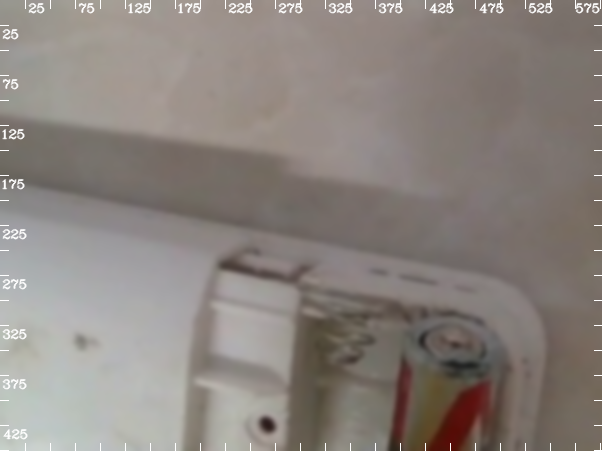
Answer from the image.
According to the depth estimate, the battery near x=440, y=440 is 9.0 centimeters from the camera.
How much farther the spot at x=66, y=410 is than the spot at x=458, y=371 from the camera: 2.3 centimeters.
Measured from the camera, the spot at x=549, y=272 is 10.5 centimeters away.
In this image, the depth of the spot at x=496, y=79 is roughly 10.3 centimeters.
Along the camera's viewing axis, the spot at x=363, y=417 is 10.9 centimeters out.
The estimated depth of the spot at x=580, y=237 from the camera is 10.3 centimeters.
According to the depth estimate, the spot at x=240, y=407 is 10.5 centimeters from the camera.
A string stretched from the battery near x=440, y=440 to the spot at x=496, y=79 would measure 4.1 centimeters.
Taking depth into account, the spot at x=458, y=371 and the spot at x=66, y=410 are 4.8 centimeters apart.
